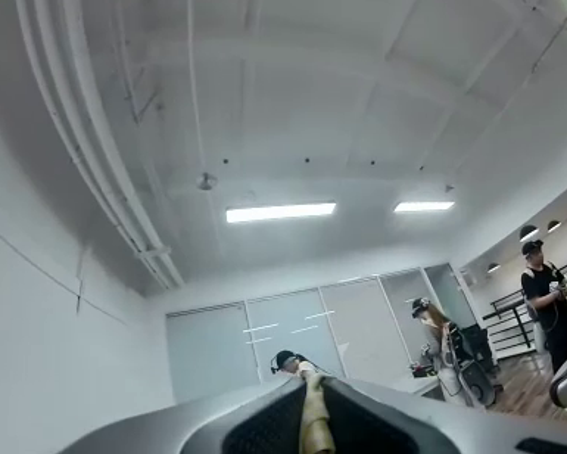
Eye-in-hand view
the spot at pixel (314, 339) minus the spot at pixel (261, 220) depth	-104 cm.
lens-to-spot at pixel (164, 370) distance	220 cm.
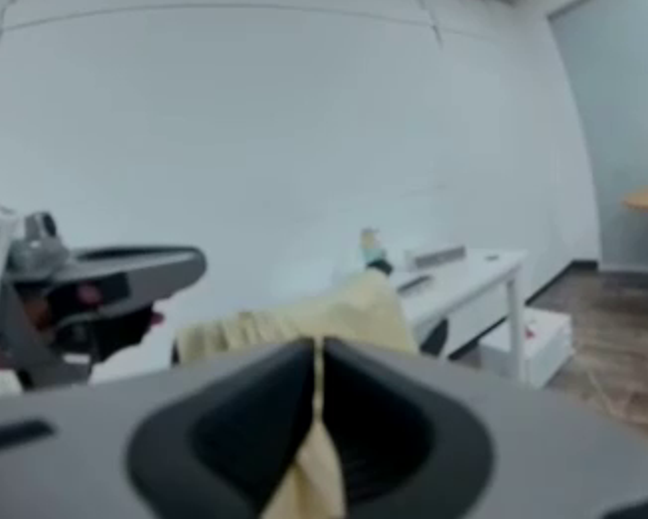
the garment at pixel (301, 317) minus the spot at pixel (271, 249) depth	-97 cm.
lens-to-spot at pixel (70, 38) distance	82 cm.
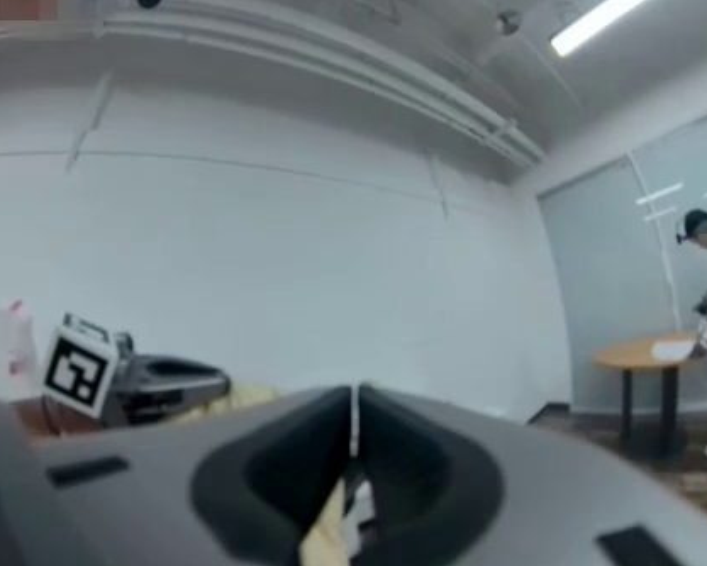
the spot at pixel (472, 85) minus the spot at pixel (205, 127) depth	89 cm.
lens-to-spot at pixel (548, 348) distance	232 cm.
